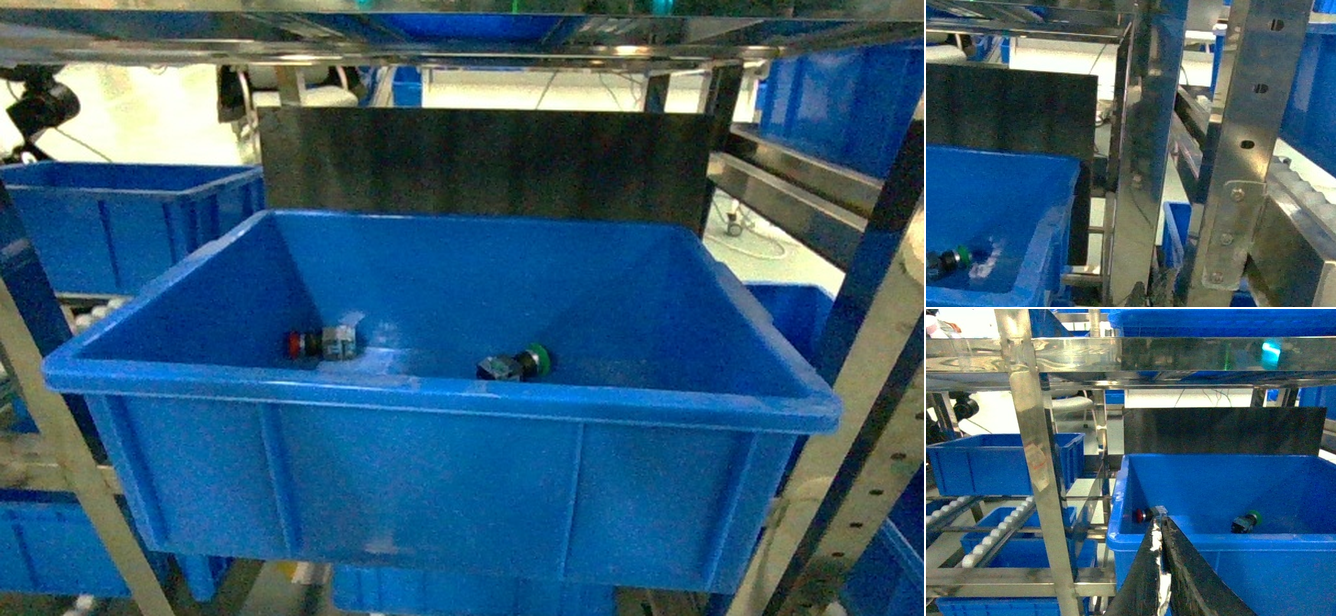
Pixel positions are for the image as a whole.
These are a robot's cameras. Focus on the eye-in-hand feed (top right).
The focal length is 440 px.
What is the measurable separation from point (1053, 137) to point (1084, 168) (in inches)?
2.31

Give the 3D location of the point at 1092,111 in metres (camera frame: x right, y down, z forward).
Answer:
(-0.052, -0.056, 0.594)

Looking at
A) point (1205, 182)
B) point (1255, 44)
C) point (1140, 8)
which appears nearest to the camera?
point (1140, 8)

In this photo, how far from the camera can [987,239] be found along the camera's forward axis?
0.624m

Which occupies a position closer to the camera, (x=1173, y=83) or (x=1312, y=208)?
(x=1173, y=83)

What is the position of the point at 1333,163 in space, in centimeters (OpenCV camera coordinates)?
(22.3, 1.2, 49.7)

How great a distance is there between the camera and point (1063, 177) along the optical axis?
553mm

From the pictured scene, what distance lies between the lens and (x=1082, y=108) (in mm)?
593

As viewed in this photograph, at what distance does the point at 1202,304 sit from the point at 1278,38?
27.3 centimetres

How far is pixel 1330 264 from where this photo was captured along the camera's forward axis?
281 mm

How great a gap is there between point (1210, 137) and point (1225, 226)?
0.286 feet

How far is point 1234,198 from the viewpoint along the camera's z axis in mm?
407

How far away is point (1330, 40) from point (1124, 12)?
35.9 cm

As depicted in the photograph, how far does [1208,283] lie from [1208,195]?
10.2 centimetres

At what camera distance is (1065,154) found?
0.606m

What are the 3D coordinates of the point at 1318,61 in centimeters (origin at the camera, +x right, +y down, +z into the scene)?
(24.1, -11.7, 59.1)

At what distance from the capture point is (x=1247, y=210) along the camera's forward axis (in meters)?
0.414

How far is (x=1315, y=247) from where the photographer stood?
0.999 feet

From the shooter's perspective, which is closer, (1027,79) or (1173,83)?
(1173,83)

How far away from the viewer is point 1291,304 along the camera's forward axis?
32.5cm

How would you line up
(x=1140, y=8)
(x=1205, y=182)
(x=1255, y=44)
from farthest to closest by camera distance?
1. (x=1205, y=182)
2. (x=1255, y=44)
3. (x=1140, y=8)

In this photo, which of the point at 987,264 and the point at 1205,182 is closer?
the point at 1205,182

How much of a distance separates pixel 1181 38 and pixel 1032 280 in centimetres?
20.3
